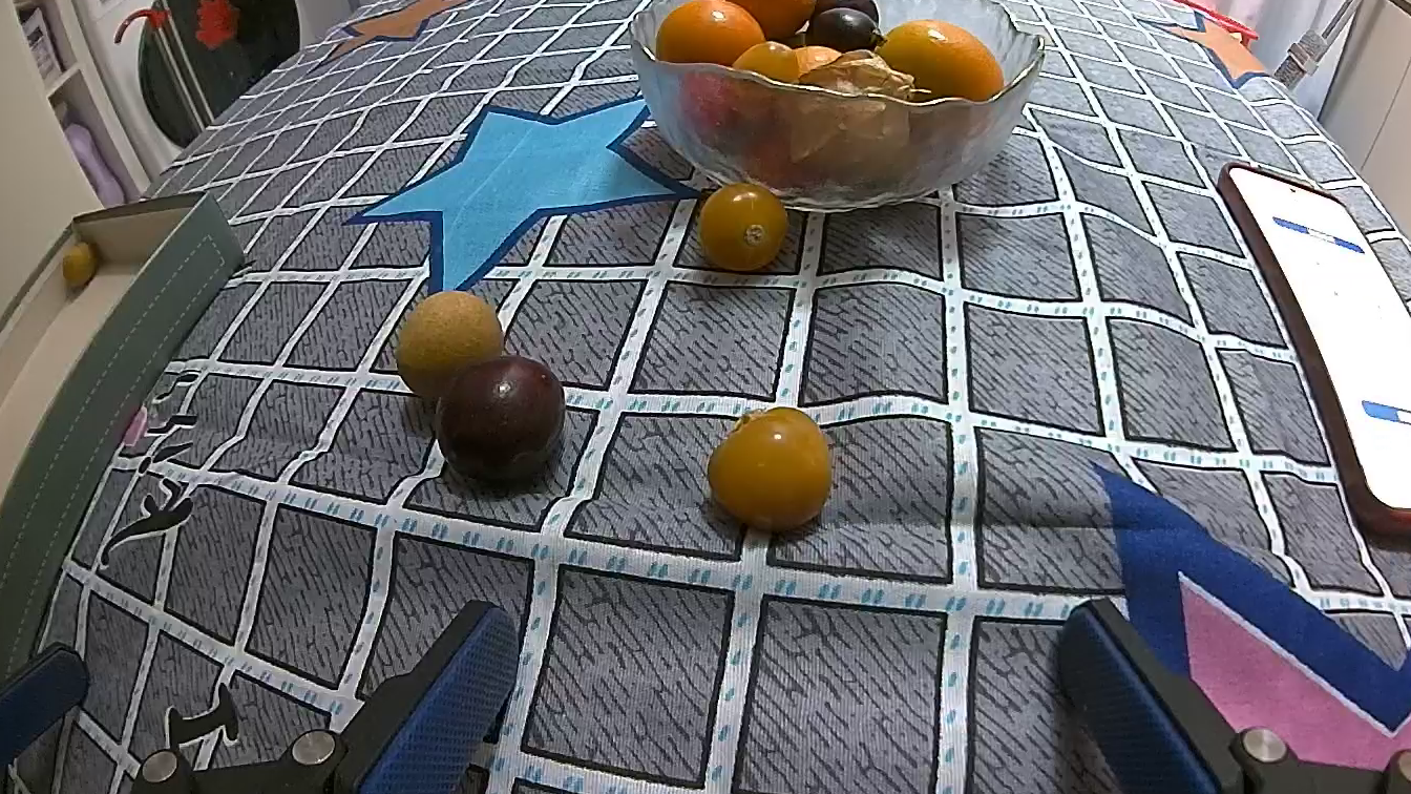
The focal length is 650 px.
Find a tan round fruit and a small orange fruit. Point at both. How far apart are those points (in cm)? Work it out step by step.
Tan round fruit: pixel (449, 341), depth ≈ 13.0 cm
Small orange fruit: pixel (771, 466), depth ≈ 11.3 cm
Gap across the image ≈ 7.7 cm
Depth gap = 13.0 - 11.3 = 1.7 cm
Distance = sqrt(gap across the image^2 + depth gap^2) = sqrt(7.7^2 + 1.7^2) = 7.9 cm
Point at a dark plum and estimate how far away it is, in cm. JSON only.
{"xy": [500, 416], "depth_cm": 12.0}
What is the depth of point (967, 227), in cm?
18.1
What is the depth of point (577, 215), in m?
0.183
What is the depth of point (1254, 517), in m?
0.119
